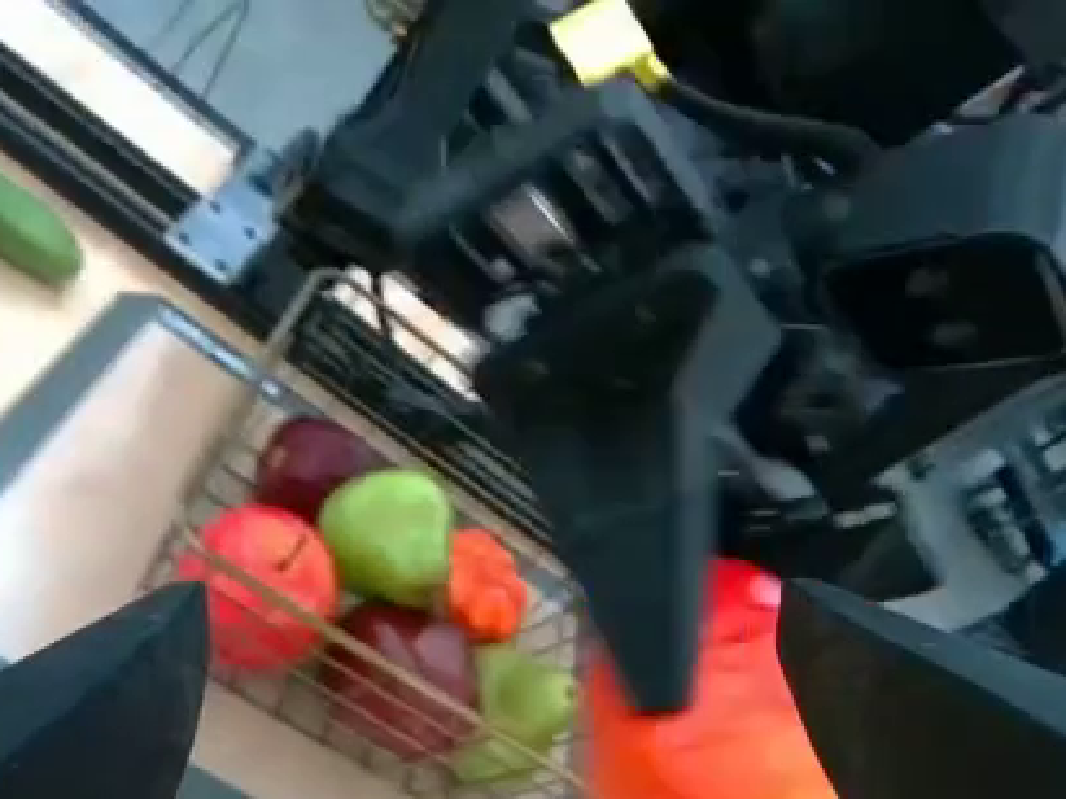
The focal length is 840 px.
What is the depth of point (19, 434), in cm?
43.5
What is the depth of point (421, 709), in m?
0.40
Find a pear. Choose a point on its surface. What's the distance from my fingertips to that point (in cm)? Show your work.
Where the fingertips would meet: at (492, 621), depth: about 11.0 cm
Pear: at (387, 514), depth: about 43.2 cm
Forward = object depth - fingertip depth = 43.2 - 11.0 = 32.2 cm
Right of the fingertips: about -2.4 cm
Down from the fingertips: about 0.2 cm
Straight-line distance = sqrt(forward^2 + right^2 + down^2) = sqrt(32.2^2 + (-2.4)^2 + 0.2^2) = 32.3 cm
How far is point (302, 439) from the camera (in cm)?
47.9
